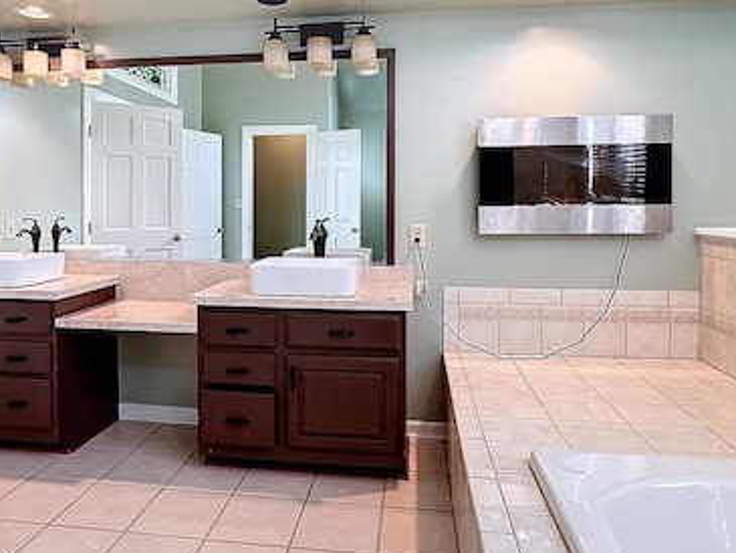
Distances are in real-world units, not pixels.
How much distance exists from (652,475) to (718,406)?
0.88m

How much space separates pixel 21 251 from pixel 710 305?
3462mm

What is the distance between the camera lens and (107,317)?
2.73m

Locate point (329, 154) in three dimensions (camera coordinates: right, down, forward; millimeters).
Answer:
(-191, -610, 2924)

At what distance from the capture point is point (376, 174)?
291 centimetres

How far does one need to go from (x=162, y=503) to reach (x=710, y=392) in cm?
216

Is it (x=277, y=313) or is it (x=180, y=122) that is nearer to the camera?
(x=277, y=313)

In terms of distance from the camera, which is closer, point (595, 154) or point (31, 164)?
point (595, 154)

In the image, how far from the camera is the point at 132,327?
2.65 m

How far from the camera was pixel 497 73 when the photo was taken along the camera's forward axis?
2783 mm

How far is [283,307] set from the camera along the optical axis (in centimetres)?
254

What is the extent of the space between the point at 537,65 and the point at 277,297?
5.26 ft

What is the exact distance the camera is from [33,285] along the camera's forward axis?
2.85m

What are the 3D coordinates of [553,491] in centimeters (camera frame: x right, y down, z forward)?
(43, 49, 152)

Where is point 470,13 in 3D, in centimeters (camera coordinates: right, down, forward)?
(49, -125, 275)

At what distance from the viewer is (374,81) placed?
9.37 ft

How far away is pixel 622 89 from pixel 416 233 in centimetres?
115

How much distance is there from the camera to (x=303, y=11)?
9.03 ft

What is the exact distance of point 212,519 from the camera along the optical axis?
2330 millimetres

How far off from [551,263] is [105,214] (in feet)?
7.54

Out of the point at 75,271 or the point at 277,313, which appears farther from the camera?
the point at 75,271
